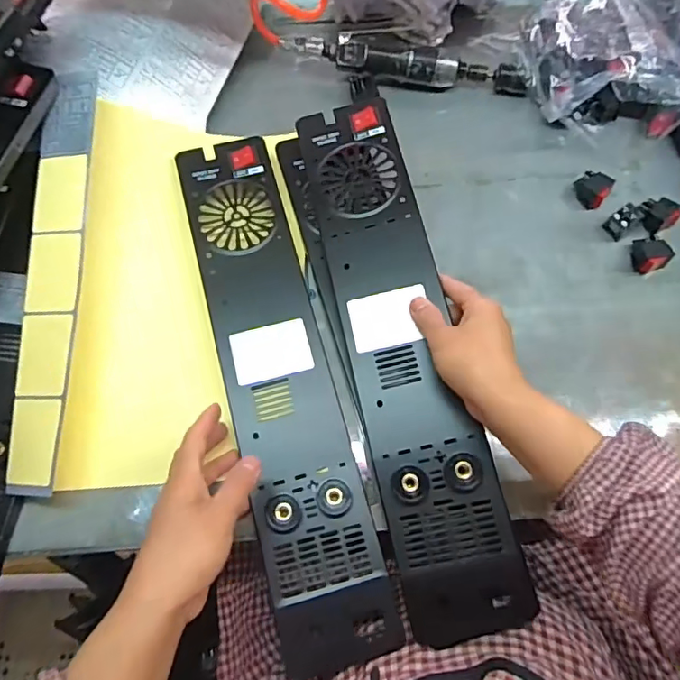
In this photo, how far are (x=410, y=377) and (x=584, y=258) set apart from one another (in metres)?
0.247

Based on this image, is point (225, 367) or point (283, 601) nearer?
point (283, 601)

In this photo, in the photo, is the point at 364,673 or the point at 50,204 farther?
the point at 50,204

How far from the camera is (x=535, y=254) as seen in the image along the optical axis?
0.559m

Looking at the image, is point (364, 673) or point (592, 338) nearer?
point (364, 673)

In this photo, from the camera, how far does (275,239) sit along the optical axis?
534 millimetres

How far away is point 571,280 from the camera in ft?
1.791

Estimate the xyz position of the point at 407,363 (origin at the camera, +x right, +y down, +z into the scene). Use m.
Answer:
(0.059, 0.021, 0.463)

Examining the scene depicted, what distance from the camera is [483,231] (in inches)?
22.48

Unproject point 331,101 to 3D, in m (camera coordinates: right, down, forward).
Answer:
(-0.012, -0.321, 0.716)

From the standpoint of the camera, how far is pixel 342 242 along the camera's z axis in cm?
50.5

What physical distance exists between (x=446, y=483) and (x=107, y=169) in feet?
1.421

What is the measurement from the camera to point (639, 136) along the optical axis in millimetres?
602

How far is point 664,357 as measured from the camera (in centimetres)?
51.0

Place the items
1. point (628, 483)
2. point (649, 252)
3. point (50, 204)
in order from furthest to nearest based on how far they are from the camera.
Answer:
point (649, 252), point (50, 204), point (628, 483)

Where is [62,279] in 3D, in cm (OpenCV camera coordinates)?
(-24.3, -5.3, 46.5)

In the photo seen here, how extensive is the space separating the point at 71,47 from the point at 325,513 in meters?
0.521

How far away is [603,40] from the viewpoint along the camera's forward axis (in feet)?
1.753

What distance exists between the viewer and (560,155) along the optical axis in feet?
1.977

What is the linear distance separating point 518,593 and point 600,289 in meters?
0.304

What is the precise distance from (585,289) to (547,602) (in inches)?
11.72

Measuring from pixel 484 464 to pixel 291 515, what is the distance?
0.541 ft

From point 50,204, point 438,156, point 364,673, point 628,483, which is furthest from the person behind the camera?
point 438,156
